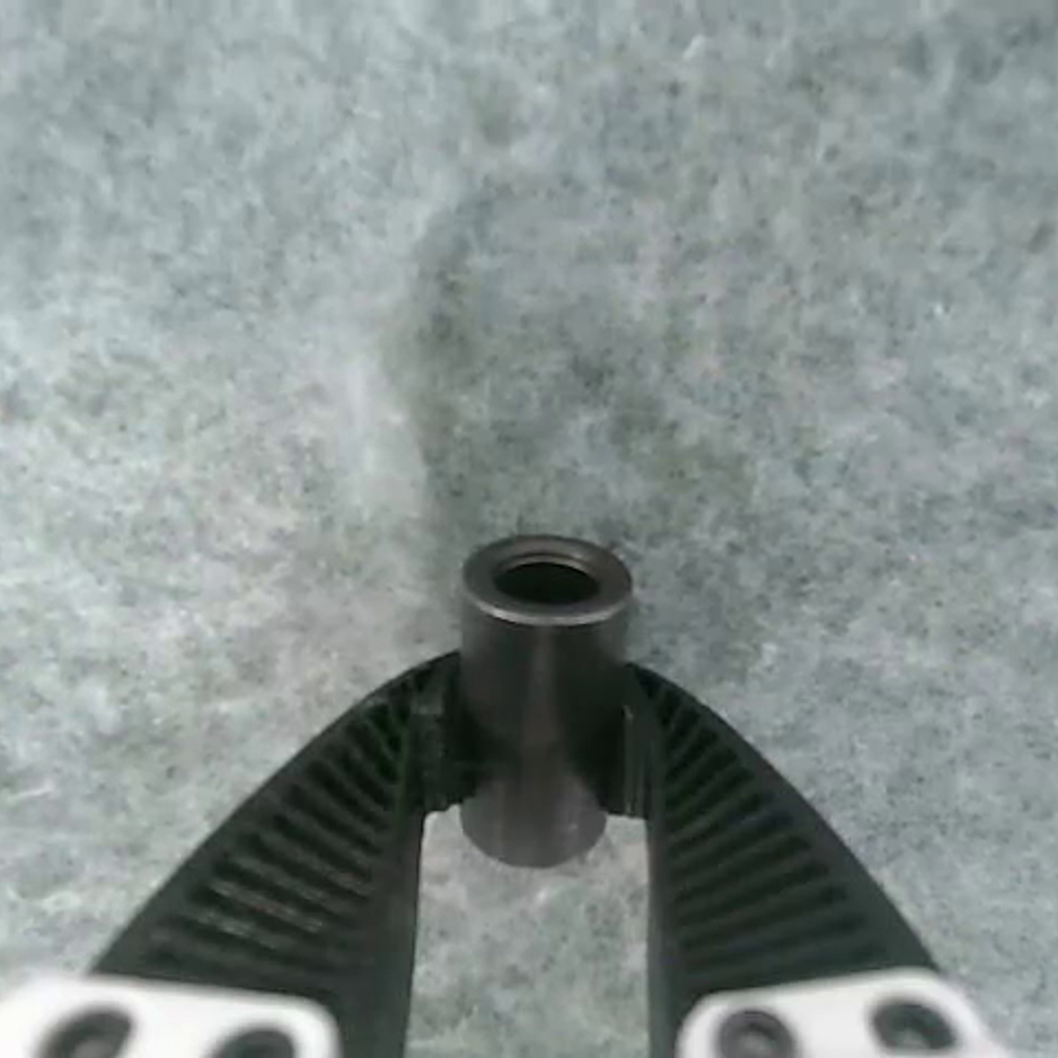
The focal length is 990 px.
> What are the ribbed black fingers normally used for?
Gripping and holding objects
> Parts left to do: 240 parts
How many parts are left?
There are 240 parts left to do.
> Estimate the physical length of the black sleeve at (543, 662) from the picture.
Roughly 40 mm.
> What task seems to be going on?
A gripper is holding a dark hollow cylinder over a grey surface, seemingly to pick it up or place it.
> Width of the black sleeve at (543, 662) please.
Something like 19 mm.
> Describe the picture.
Two ribbed black gripper fingers with white mounts hold a dark, hollow metal-looking cylinder above a mottled grey-green surface.
